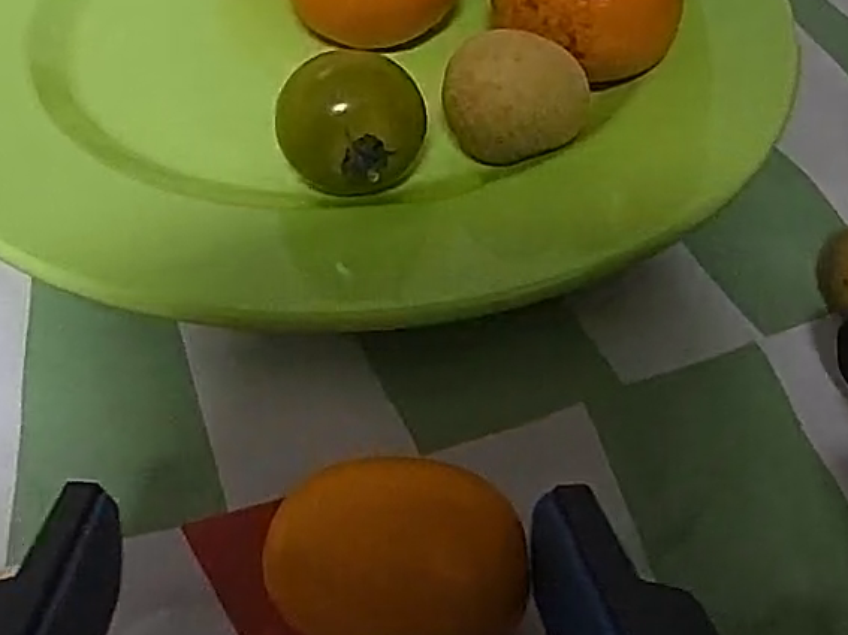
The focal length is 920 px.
Input: Is a rightward move in the image the correct choice for getting from the tan fruit seen at (513, 93) to the green tomato seen at (347, 114)?
Output: no
Input: From the viewpoint of someone looking out from the camera, is the green plate seen at (81, 73) on their right or left?
Output: left
Input: To crop this photo so the tan fruit seen at (513, 93) stays in but the green tomato seen at (347, 114) is cut off, which side should I trim from, left or right?
Output: left
